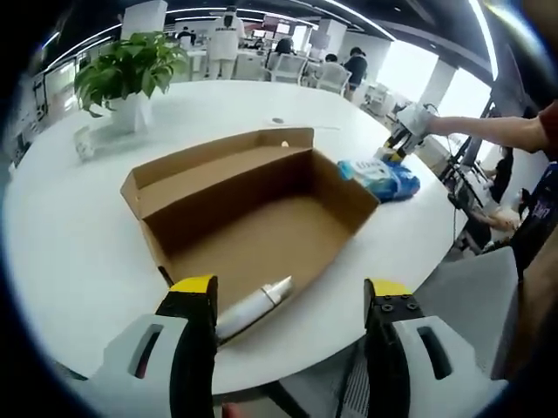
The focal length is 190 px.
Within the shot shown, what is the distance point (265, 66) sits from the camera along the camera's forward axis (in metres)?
2.390

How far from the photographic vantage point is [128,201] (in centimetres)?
14.2

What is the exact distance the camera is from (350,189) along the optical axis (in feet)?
0.964

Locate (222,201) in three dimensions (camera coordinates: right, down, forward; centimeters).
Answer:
(-8.8, -0.1, 24.2)

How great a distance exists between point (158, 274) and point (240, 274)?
11.9 centimetres

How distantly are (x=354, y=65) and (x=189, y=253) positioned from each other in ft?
12.377

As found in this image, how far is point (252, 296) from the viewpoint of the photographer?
0.638 ft

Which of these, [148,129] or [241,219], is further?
[148,129]

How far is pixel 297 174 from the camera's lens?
336 mm

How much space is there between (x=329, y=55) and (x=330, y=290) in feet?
11.882

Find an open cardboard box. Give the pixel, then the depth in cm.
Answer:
(253, 209), 30.5 cm

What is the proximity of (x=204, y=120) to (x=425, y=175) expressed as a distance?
2.835ft

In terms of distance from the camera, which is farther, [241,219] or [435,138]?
[435,138]

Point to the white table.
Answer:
(61, 235)

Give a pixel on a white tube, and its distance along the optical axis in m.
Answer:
(253, 306), 0.183 m

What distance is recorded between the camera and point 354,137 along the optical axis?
0.635 m

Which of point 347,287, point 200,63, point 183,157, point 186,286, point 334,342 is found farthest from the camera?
point 200,63

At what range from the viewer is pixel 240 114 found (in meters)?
0.545

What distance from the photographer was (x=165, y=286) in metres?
0.188

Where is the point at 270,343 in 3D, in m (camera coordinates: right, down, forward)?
(-0.021, 0.177, 0.181)
